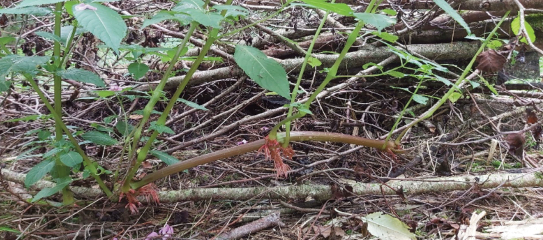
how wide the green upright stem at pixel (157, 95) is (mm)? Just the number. 10
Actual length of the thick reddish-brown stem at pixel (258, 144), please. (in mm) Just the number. 424
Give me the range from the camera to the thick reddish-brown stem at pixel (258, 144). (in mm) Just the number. 615
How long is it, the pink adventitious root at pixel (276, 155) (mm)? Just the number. 71
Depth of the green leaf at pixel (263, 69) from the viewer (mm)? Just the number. 481
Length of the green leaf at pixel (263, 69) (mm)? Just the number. 88
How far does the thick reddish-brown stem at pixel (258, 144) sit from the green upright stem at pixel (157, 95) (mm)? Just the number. 172
